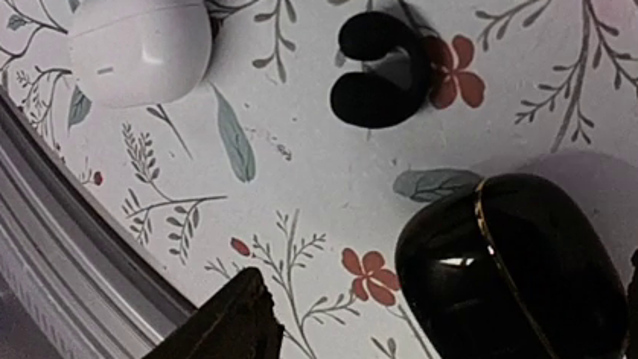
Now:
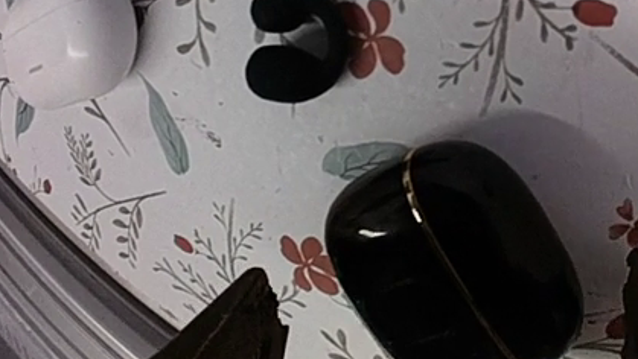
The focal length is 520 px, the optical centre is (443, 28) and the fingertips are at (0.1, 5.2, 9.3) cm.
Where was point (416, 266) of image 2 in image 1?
[483, 287]
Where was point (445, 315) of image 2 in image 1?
[508, 334]
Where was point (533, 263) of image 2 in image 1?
[593, 295]
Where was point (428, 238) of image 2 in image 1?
[496, 262]
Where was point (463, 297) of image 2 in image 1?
[527, 322]
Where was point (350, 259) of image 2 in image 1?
[418, 276]
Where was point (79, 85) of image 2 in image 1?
[149, 90]
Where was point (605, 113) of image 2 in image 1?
out of view
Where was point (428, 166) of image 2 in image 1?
[499, 197]
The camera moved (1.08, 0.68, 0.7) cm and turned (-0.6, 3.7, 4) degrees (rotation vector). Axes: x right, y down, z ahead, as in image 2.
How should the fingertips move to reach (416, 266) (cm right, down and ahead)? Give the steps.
Same point in image 1: (483, 287)
Lens distortion: too large to triangulate
Estimated depth ~ 7.6 cm
Right of the camera ~ -0.4 cm
Down from the camera ~ 3.7 cm
From the fingertips = (right, down, depth) - fingertips = (-0.4, 3.7, 7.6) - (0.1, 5.2, 9.3) = (-0.5, -1.5, -1.7) cm
Between the fingers? no
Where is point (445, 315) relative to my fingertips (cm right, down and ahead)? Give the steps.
Same point in image 1: (508, 334)
Lens distortion: too large to triangulate
Estimated depth ~ 7.7 cm
Right of the camera ~ 0.0 cm
Down from the camera ~ 4.7 cm
From the fingertips = (right, down, depth) - fingertips = (0.0, 4.7, 7.7) - (0.1, 5.2, 9.3) = (-0.1, -0.5, -1.6) cm
Between the fingers? maybe
